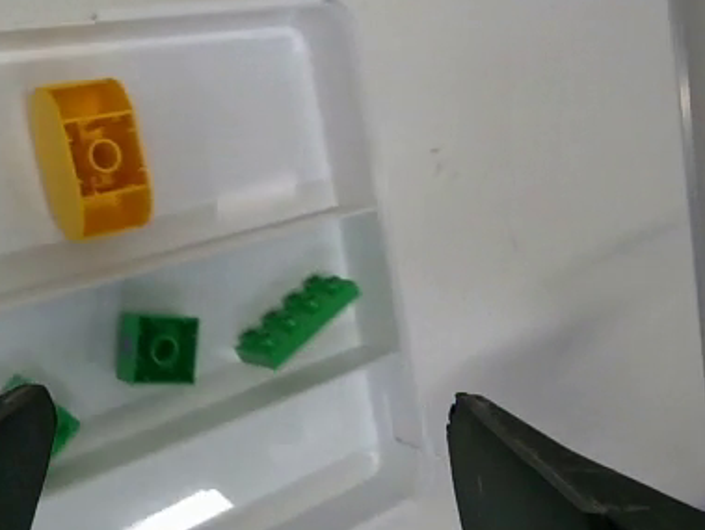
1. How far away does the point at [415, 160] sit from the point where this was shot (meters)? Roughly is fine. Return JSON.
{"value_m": 0.45}
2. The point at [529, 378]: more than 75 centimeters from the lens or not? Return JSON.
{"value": false}
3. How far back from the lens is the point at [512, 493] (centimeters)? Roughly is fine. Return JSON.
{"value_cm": 11}
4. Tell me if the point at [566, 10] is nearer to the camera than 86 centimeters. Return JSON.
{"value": true}
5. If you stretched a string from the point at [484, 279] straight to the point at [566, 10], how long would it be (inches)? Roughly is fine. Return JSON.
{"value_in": 8}
